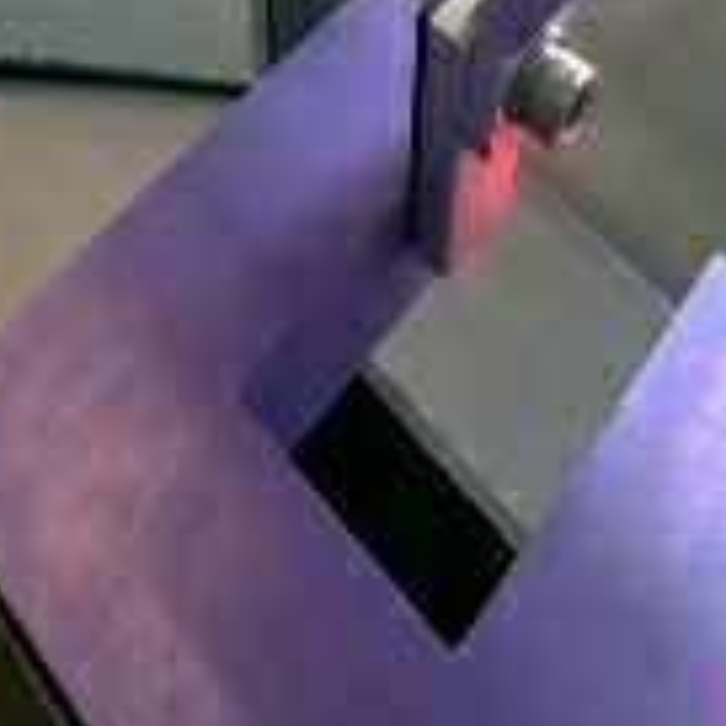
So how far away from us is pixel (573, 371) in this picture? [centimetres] 36.8 centimetres.
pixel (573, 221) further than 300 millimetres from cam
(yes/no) Yes.
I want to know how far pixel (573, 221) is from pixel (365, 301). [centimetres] 38.1 centimetres.
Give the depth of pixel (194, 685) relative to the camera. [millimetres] 140 millimetres.
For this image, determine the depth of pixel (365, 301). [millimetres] 195 millimetres.
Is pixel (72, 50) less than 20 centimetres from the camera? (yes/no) No.
